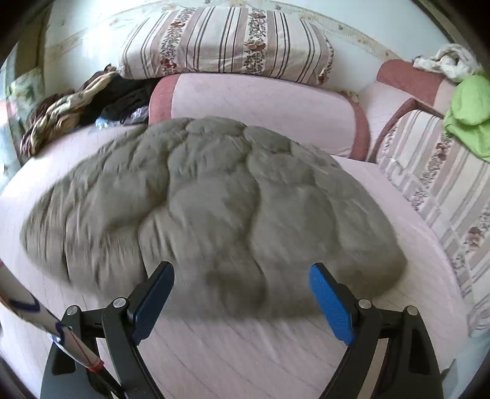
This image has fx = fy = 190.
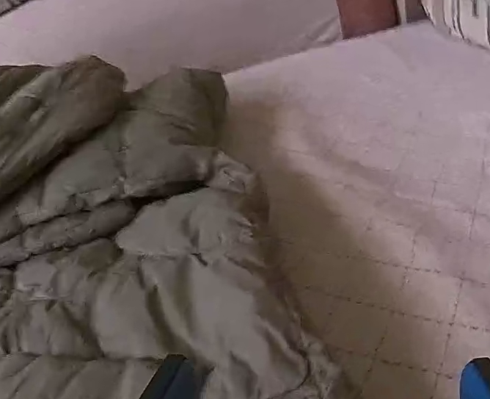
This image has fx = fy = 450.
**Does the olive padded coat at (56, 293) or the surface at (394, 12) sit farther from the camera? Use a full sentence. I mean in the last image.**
Of the olive padded coat at (56, 293) and the surface at (394, 12), the more distant from the viewpoint is the surface at (394, 12).

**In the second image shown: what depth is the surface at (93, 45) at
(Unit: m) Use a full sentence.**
As far as I can tell, the surface at (93, 45) is 0.618 meters from the camera.

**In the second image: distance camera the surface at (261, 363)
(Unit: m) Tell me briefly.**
The surface at (261, 363) is at a depth of 0.190 meters.

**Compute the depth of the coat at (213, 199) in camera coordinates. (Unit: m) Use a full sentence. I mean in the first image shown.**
Seen from the camera, the coat at (213, 199) lies at a depth of 0.165 meters.

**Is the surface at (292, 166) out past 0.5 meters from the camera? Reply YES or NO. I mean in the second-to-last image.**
NO.

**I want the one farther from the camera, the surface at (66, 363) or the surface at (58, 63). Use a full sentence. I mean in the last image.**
When the surface at (66, 363) and the surface at (58, 63) are compared by camera distance, the farther is the surface at (58, 63).

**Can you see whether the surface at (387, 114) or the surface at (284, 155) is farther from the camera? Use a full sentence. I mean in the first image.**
Of the surface at (387, 114) and the surface at (284, 155), the more distant from the viewpoint is the surface at (387, 114).

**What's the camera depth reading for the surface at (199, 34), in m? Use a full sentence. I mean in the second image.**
Looking through the camera, the surface at (199, 34) is about 0.625 meters away.

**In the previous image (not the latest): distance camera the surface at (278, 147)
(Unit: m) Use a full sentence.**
From where the picture was taken, the surface at (278, 147) is about 0.284 meters away.

